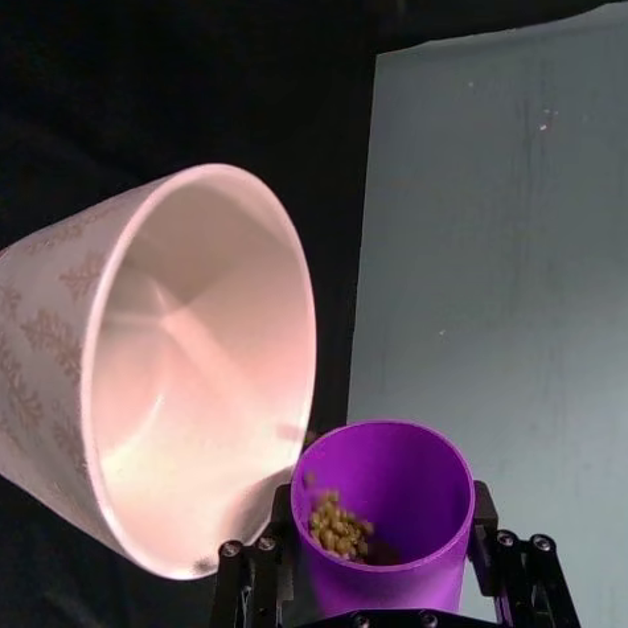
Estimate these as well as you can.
Would a 200 millimeters slot accommodate the bowl widthwise? Write 1 for yes and 0 for no.
1
From this vantage point, how far off is the bowl (mm)?
241 millimeters
